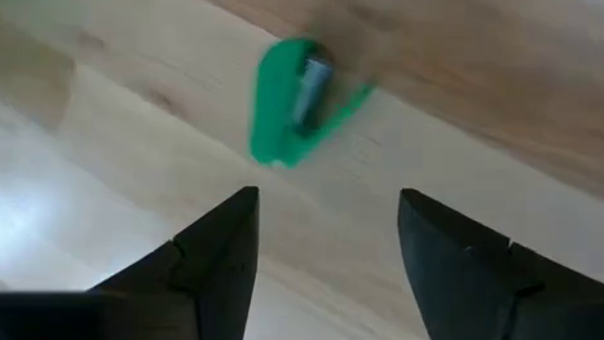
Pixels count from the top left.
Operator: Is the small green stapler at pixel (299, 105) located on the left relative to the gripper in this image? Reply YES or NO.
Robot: YES.
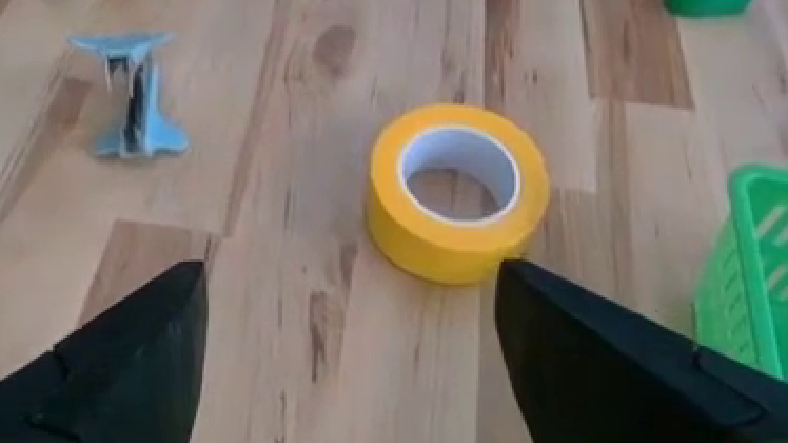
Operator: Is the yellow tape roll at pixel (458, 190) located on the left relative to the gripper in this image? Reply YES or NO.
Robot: NO.
